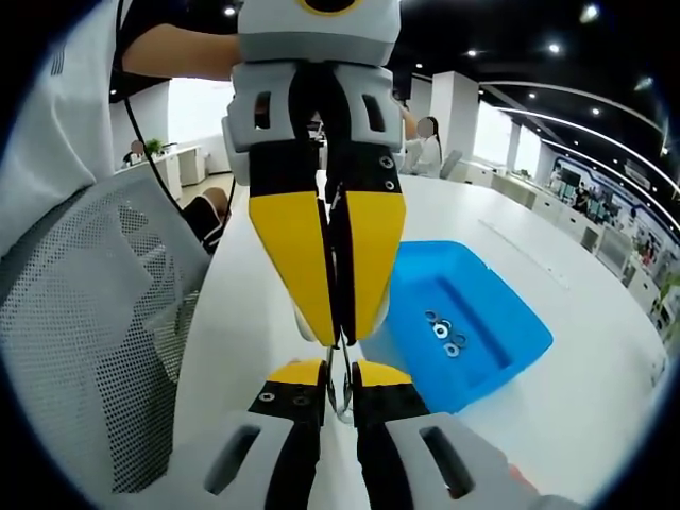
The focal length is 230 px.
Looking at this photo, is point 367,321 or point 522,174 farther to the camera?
point 522,174

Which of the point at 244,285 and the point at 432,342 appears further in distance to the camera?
the point at 244,285

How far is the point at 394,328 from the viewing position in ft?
0.61

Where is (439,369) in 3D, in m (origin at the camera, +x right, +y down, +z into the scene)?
(0.061, 0.069, 0.120)

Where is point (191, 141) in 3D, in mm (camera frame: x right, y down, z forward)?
(-3001, -2367, 3299)

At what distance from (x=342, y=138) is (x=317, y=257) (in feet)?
0.15

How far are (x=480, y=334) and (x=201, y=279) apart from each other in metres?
0.34

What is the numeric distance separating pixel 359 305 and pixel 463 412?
148 millimetres

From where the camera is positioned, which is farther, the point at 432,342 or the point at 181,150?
the point at 181,150

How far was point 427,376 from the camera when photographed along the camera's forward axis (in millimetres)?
133

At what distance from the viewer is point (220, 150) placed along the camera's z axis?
141.50 inches

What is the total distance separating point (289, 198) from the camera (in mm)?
65

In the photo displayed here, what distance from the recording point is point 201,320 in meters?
0.18

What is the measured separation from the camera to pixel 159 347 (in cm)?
15.9

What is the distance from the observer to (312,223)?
0.215 feet

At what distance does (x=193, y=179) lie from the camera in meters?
3.23

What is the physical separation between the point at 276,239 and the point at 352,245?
0.02m

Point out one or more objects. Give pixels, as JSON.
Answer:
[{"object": "tweezers", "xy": [345, 390]}]
